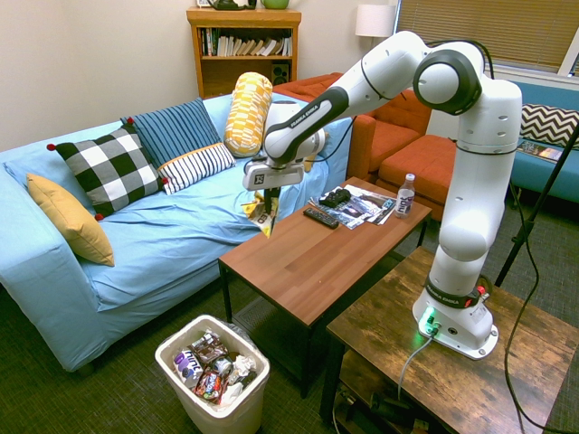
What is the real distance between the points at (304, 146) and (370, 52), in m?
0.263
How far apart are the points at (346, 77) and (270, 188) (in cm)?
42.1
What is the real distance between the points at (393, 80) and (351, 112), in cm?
10.9
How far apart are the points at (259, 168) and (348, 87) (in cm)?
35.8
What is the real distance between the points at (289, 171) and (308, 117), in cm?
29.4
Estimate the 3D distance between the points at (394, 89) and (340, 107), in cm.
11.8
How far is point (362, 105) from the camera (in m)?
0.787
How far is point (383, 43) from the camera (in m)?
0.729
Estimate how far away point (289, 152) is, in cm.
87.5
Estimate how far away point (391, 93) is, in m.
0.769
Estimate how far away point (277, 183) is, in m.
1.090
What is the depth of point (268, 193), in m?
1.106
